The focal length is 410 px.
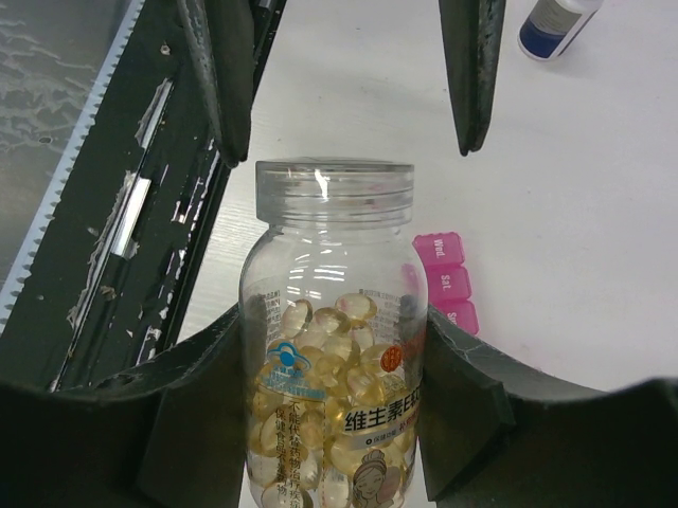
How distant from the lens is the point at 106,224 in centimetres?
33.6

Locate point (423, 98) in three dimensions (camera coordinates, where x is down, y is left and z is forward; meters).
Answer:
(-0.151, -0.081, 0.398)

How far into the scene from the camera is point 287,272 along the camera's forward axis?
0.298 feet

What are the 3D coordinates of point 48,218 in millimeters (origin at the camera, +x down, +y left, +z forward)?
(-30, 237, 334)

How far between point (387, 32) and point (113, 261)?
0.337 meters

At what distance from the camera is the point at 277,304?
0.091 metres

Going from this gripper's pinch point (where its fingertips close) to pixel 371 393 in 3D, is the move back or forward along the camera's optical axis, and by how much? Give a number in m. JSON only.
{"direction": "back", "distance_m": 0.056}

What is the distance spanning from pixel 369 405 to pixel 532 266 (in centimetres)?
31.4

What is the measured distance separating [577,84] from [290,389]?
0.462 meters

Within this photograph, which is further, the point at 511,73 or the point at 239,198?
the point at 511,73

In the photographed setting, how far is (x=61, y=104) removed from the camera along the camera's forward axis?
36.2 centimetres

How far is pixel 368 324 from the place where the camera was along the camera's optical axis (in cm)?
9.0

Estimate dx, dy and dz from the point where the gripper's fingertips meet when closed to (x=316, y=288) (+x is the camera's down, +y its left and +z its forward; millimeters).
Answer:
(-10, 3, -61)

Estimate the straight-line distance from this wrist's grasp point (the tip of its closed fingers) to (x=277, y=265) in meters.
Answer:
0.060

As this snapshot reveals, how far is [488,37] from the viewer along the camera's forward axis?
0.305ft

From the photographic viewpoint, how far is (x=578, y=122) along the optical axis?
0.406m

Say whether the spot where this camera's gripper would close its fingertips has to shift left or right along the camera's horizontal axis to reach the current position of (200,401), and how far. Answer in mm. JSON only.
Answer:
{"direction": "left", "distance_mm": 25}

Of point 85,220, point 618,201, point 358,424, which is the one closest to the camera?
point 358,424

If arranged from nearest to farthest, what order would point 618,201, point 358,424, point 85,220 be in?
point 358,424
point 85,220
point 618,201

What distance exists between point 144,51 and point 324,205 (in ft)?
1.272

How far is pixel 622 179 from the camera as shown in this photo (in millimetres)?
392

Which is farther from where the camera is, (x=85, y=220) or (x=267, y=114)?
(x=267, y=114)

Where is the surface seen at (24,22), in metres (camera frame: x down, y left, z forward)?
(-0.216, 0.292, 0.381)

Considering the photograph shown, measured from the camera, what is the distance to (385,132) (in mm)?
385

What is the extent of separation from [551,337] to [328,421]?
312 millimetres

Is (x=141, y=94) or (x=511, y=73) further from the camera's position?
(x=511, y=73)

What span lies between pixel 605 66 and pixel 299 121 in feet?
1.072
